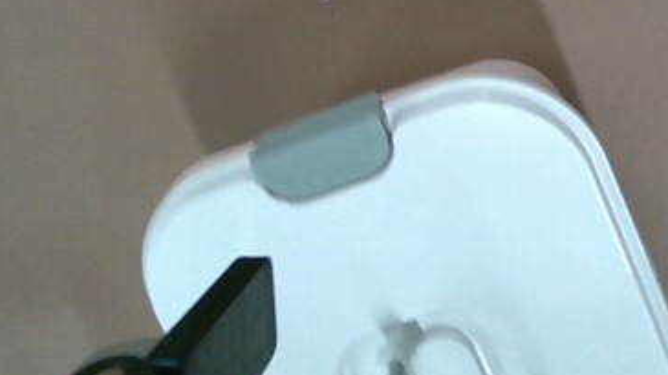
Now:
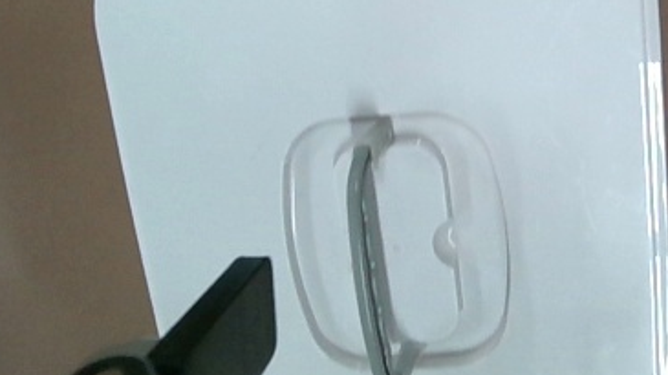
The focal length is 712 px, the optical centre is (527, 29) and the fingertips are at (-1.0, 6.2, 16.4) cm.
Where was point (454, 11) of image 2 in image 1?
[439, 224]
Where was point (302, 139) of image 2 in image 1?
[347, 357]
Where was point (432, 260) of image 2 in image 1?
out of view
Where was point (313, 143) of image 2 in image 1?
[357, 357]
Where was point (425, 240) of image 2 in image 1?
out of view
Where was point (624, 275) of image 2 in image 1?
out of view
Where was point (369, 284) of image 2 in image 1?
out of view
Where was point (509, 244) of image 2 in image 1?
out of view
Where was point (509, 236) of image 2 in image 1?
out of view
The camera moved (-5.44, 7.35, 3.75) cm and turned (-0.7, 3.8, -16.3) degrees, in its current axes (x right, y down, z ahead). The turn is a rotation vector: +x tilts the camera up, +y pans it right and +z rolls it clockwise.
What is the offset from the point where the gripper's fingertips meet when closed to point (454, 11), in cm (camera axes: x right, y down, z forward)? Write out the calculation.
In image 1: (439, 224)
Lens distortion: small
With the camera's turn undone = (439, 224) rotated by (0.7, -3.8, 16.3) degrees = (341, 178)
Shift in y = 178 - 11 = 167 px
Pixels from centre = 178 - 29 = 149 px
Depth = (focal length * move down - pixels from centre * move ahead) / shift = (712 * 7.35 - 149 * 3.75) / 167 = (5233.2 - 558.75) / 167 = 4674.45 / 167 = 28.0 cm
Right of the camera = (x - centre x) * depth / focal length = (454 - 527) * 28.0 / 712 = -2.9 cm
Down from the camera = (y - centre y) * depth / focal length = (11 - 29) * 28.0 / 712 = -0.7 cm
From the fingertips = (right, down, depth) - fingertips = (-2.9, -0.7, 28.0) - (-1.0, 6.2, 16.4) = (-1.9, -6.9, 11.6) cm
Would the fingertips close on that exact spot? no
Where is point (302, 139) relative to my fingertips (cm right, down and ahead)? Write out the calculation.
In image 1: (347, 357)
Lens distortion: small
With the camera's turn undone = (347, 357) rotated by (0.7, -3.8, 16.3) degrees = (212, 283)
Shift in y = 283 - 139 = 144 px
Pixels from centre = 283 - 29 = 254 px
Depth = (focal length * move down - pixels from centre * move ahead) / shift = (712 * 7.35 - 254 * 3.75) / 144 = (5233.2 - 952.5) / 144 = 4280.7 / 144 = 29.7 cm
Right of the camera = (x - centre x) * depth / focal length = (302 - 527) * 29.7 / 712 = -9.4 cm
Down from the camera = (y - centre y) * depth / focal length = (139 - 29) * 29.7 / 712 = 4.6 cm
From the fingertips = (right, down, depth) - fingertips = (-9.4, 4.6, 29.7) - (-1.0, 6.2, 16.4) = (-8.4, -1.6, 13.3) cm
Would the fingertips close on that exact spot? no
